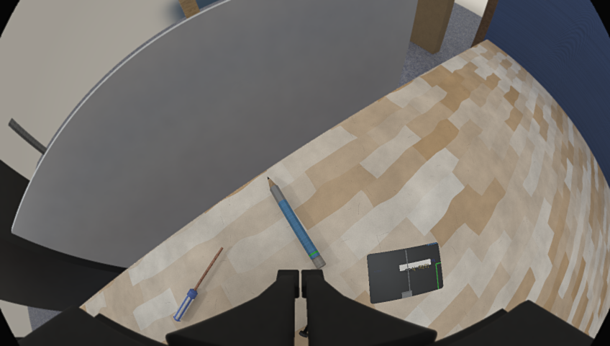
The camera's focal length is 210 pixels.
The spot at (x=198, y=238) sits 22.3 cm from the camera.
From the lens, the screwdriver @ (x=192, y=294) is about 18.3 cm away.
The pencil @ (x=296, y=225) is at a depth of 21.0 cm.
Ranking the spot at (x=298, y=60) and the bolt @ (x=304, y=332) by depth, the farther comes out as the spot at (x=298, y=60).
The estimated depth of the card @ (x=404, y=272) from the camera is 18.3 cm.
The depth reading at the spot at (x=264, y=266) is 20.4 cm.
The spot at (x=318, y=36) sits 49.3 cm from the camera.
